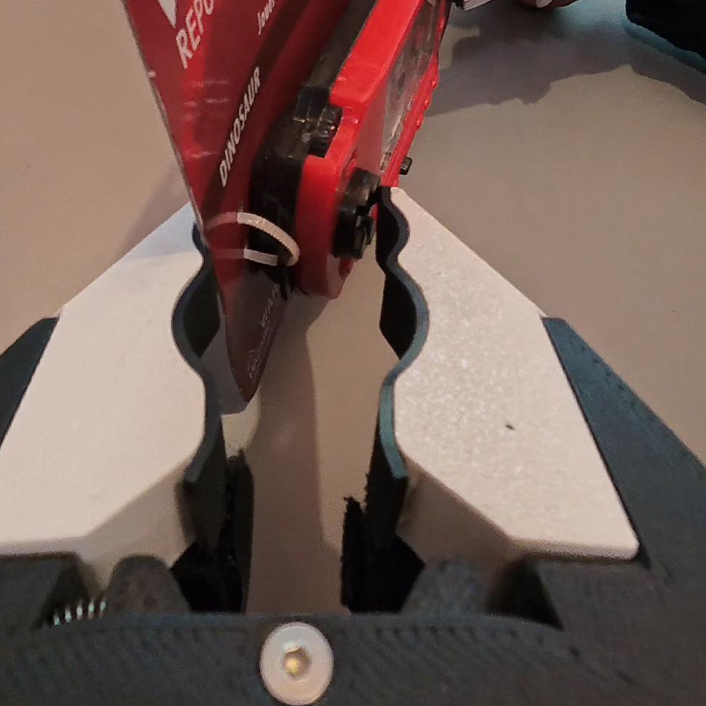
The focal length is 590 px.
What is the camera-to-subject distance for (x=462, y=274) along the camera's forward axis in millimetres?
104

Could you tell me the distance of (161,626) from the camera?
0.06 meters

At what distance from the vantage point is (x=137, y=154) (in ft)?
0.64

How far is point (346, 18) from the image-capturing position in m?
0.13

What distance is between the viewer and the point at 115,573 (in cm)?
6.2

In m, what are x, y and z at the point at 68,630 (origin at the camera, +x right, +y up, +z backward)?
(-0.025, -0.024, -0.054)

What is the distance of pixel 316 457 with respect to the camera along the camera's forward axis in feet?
0.63

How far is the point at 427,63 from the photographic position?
185mm

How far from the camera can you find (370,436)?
202mm

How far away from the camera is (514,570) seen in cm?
6.8
